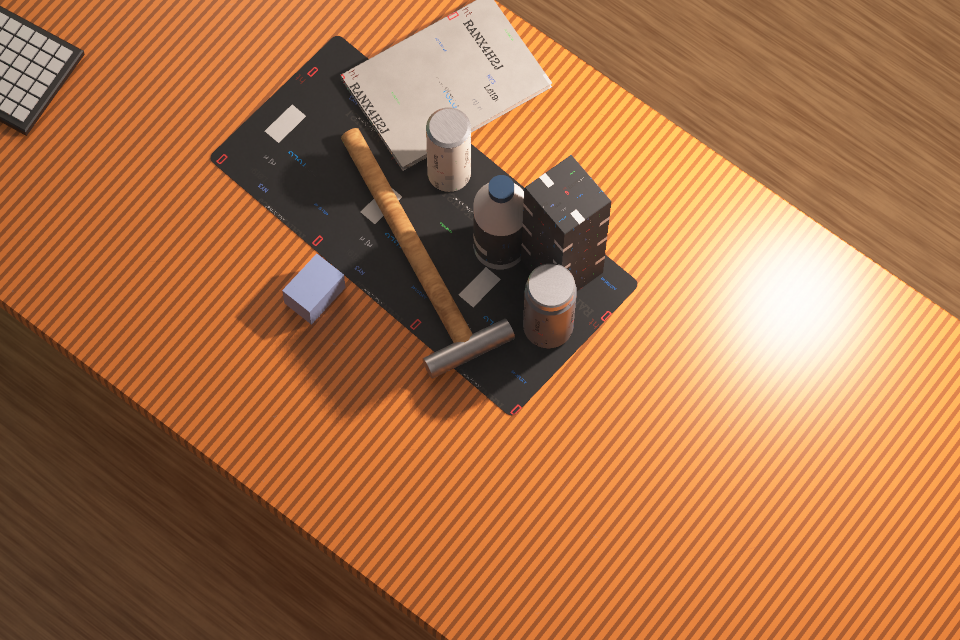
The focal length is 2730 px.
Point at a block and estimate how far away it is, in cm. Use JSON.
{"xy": [314, 289], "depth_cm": 324.1}
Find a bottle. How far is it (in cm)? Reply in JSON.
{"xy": [498, 223], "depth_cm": 317.7}
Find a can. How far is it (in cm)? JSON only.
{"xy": [448, 149], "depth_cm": 321.4}
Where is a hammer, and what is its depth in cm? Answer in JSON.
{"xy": [425, 270], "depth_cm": 326.6}
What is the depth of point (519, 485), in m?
3.196
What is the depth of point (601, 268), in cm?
327.5
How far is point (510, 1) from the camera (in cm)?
415.1
